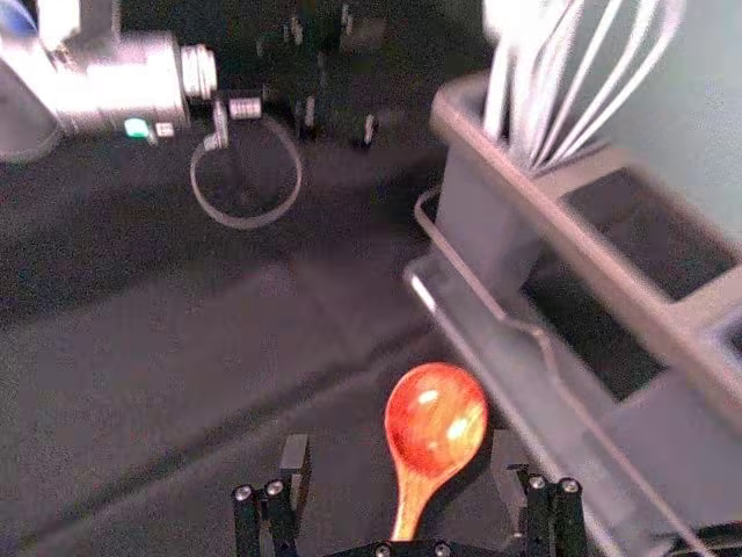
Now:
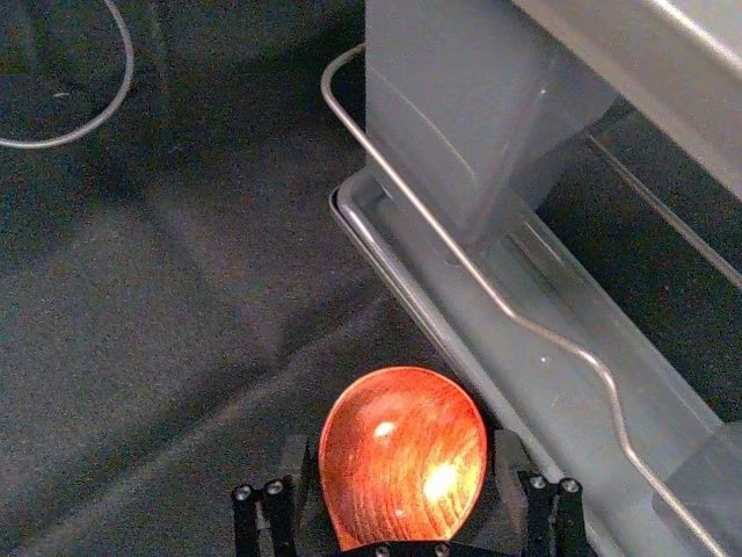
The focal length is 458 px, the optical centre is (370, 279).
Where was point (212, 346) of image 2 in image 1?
[327, 350]
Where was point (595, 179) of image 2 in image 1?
[572, 275]
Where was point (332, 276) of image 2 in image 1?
[401, 317]
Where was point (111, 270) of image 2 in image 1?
[269, 301]
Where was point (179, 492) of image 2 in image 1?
[303, 430]
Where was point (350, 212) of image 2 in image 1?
[416, 280]
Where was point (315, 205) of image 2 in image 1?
[393, 276]
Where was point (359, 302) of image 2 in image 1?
[418, 334]
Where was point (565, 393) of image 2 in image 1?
[542, 397]
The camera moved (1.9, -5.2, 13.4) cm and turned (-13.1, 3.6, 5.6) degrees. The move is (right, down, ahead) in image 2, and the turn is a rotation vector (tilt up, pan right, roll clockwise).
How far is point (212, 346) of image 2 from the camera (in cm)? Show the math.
Match in image 1: (327, 350)
Lens distortion: small
Corrected for the turn = (327, 350) rotated by (13.1, -3.6, -5.6) degrees = (300, 250)
Disparity in y = 250 − 346 = -96 px
Pixels from centre = 250 − 279 = -29 px
Depth = (focal length × move down − pixels from centre × move ahead) / disparity = (458 × (-5.2) − (-29) × 13.4) / (-96) = (-2381.6 − (-388.6)) / (-96) = -1993 / (-96) = 20.8 cm
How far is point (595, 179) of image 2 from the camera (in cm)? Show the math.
Match in image 1: (572, 275)
Lens distortion: small
Corrected for the turn = (572, 275) rotated by (13.1, -3.6, -5.6) degrees = (538, 151)
Disparity in x = 538 − 595 = -57 px
Pixels from centre = 538 − 370 = 168 px
Depth = (focal length × move right − pixels from centre × move ahead) / disparity = (458 × 1.9 − 168 × 13.4) / (-57) = (870.2 − 2251.2) / (-57) = -1381 / (-57) = 24.2 cm
